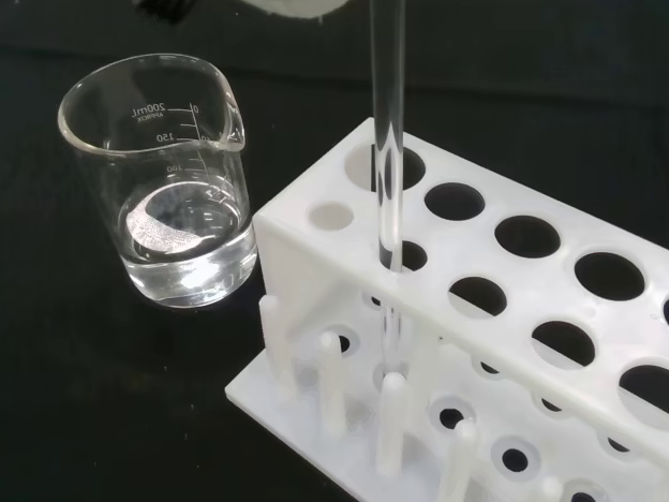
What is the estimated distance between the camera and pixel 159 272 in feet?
0.971

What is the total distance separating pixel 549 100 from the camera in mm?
412

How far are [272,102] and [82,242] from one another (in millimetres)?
150

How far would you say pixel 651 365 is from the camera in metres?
0.187

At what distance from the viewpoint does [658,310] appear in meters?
0.199

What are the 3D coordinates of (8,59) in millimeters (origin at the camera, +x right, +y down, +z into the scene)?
(-228, -134, 463)

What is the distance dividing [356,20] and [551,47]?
0.139 metres

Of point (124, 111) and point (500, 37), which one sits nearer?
point (124, 111)

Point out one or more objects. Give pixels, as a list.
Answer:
- glass beaker [173, 187]
- clear glass rod [388, 154]
- white test tube rack [495, 306]

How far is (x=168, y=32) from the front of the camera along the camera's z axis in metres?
0.479

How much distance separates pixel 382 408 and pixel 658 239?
0.649ft

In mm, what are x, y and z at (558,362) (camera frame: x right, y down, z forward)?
(65, 32, 192)

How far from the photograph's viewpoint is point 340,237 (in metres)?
0.224

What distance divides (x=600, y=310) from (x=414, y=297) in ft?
0.184

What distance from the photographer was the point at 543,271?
0.210 m

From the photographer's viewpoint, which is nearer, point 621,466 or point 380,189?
point 380,189

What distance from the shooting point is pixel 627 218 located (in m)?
0.344

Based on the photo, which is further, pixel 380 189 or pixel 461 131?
pixel 461 131
